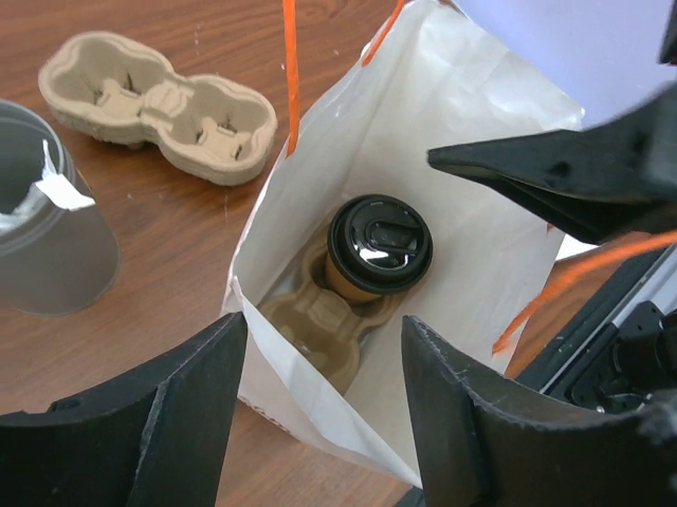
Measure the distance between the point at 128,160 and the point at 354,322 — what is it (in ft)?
0.968

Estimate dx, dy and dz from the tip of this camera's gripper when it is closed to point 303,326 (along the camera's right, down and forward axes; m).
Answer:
(-0.031, 0.041, 0.239)

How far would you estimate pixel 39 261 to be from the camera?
0.276 meters

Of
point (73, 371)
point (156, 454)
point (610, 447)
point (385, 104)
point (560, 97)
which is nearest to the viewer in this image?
point (610, 447)

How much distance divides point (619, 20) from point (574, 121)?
1.649 ft

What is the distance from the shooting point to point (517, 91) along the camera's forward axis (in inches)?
9.59

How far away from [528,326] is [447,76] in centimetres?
34.0

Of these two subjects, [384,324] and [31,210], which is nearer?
[31,210]

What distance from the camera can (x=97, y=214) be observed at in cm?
33.0

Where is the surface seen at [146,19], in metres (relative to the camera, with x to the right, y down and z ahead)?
(-0.249, -0.298, 0.511)

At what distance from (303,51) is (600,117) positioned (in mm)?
487

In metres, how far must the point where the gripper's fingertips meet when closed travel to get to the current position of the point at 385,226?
0.202

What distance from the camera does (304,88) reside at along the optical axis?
1.758ft

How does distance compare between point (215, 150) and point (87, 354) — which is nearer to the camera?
point (87, 354)

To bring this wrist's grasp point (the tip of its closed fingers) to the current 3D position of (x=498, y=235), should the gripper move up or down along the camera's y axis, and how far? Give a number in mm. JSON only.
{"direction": "up", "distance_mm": 39}

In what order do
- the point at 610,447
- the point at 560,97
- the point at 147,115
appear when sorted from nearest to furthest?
1. the point at 610,447
2. the point at 560,97
3. the point at 147,115

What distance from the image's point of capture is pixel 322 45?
57.3 centimetres

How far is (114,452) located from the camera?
0.063 m

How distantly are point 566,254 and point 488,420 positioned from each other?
0.510 metres

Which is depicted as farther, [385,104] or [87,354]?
[87,354]

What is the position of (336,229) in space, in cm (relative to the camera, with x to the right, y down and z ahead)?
(-0.7, -2.2, 33.6)

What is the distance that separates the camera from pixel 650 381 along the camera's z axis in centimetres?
44.9

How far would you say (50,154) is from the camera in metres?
0.271

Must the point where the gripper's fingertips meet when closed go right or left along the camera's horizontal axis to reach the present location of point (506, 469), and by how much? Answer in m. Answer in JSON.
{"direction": "right", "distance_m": 0.031}

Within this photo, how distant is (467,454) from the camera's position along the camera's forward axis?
7.3cm

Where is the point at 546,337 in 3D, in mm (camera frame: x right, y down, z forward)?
(240, 96, 490)

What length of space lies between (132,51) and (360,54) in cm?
30.6
